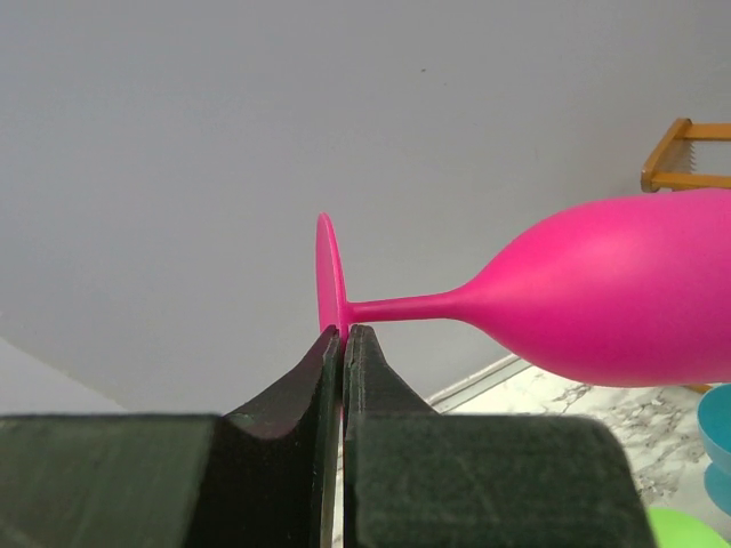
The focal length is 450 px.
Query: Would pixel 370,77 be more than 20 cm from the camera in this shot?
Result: Yes.
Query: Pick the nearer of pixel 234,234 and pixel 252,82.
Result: Pixel 252,82.
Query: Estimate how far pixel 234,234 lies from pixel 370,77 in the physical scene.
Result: 23.5 cm.
